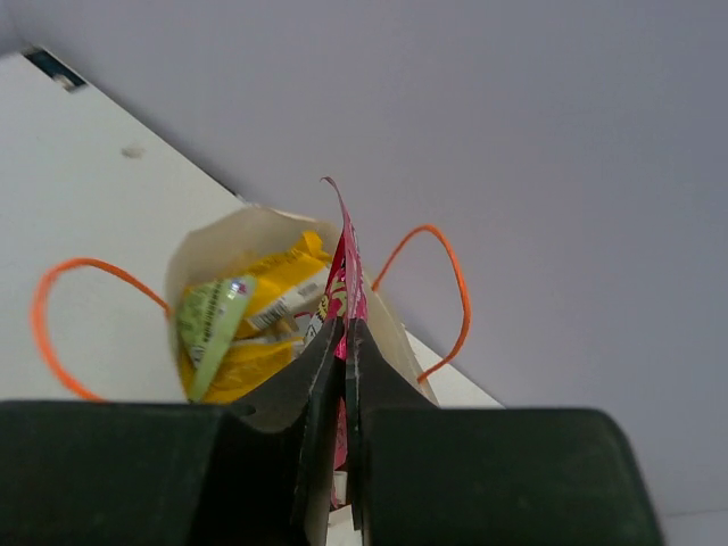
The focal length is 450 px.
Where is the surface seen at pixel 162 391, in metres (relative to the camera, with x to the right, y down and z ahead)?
(-0.230, 0.127, 0.503)

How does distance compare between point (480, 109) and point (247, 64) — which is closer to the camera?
point (480, 109)

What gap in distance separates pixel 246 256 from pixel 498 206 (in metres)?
0.241

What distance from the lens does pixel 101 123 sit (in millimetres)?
684

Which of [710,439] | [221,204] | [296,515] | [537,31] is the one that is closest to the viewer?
[296,515]

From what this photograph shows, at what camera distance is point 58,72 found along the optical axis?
71.1cm

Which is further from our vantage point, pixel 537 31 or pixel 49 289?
pixel 49 289

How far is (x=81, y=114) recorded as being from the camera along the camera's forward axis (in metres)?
0.682

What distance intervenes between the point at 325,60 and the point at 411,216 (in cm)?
18.3

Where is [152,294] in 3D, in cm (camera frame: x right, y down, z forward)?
(-26.6, 1.8, 55.6)

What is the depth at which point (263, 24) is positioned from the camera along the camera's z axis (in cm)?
45.4

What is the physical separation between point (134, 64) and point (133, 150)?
122 mm

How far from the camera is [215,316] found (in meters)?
0.301

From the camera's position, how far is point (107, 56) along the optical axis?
25.34 inches

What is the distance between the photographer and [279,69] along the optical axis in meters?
0.480

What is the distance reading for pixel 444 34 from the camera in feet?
1.177

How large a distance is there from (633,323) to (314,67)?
402mm
